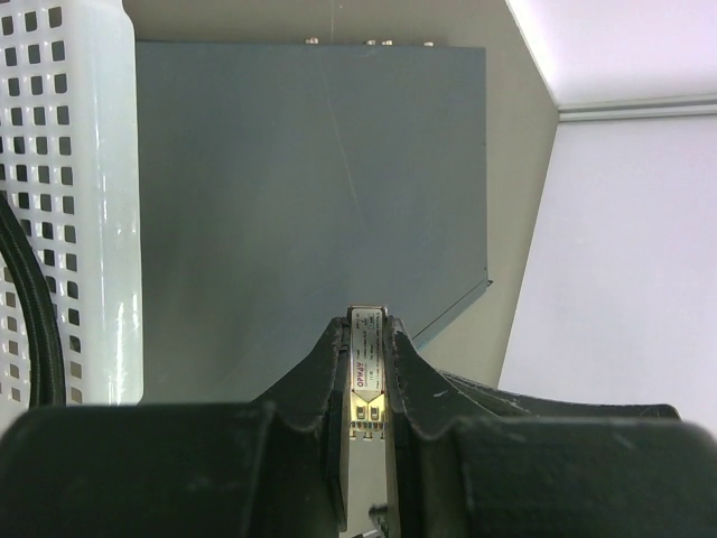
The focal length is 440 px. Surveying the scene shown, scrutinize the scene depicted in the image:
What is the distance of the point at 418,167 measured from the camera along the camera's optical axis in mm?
407

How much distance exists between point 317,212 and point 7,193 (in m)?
0.181

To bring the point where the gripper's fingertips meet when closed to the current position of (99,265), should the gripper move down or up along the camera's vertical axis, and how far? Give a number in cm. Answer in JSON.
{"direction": "up", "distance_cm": 2.1}

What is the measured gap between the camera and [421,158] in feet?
1.338

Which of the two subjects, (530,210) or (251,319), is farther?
(530,210)

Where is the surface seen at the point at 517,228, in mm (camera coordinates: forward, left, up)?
(746, -261, 71)

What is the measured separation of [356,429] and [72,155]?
0.132 m

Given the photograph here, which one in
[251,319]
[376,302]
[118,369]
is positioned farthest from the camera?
[376,302]

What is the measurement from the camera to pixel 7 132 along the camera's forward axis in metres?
0.164

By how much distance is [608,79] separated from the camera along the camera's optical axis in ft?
2.402

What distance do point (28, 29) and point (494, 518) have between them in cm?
20.1

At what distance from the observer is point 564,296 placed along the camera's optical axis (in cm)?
78.1

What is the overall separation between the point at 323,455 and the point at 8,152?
0.179 metres

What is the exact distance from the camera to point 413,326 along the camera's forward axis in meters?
0.446

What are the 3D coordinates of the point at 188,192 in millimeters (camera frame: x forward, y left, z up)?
(237, 95, 42)

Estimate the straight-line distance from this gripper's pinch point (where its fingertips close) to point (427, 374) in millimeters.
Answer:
57

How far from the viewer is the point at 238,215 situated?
0.865ft

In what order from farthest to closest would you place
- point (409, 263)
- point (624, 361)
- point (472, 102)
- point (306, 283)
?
point (624, 361) → point (472, 102) → point (409, 263) → point (306, 283)

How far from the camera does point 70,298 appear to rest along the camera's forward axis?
0.161 m

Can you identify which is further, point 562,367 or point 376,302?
point 562,367

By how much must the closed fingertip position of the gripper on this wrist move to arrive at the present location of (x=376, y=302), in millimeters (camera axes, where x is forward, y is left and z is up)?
(241, -10, -10)

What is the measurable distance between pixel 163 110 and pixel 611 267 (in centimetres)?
75.1

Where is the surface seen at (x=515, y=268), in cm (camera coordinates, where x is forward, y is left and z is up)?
(77.0, -26.7, 0.2)

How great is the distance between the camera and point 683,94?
2.372ft

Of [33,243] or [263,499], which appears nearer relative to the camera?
[263,499]

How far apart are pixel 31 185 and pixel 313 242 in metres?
0.178

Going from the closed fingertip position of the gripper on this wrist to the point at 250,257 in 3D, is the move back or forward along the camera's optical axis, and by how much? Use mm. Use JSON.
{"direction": "forward", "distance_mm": 127}
